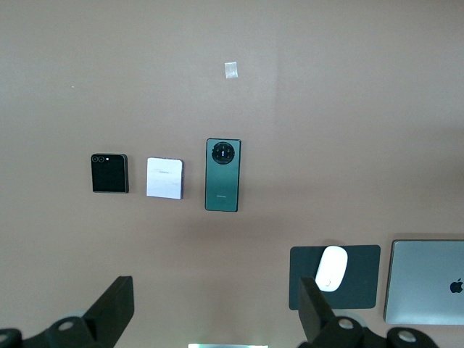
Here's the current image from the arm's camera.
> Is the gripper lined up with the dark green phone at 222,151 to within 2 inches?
Nope.
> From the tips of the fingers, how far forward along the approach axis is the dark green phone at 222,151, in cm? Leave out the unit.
43.0
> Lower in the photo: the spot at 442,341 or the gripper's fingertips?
The spot at 442,341.
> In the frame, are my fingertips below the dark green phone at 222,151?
Yep.
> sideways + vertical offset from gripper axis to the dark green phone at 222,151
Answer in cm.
left by 1.4, up by 7.7
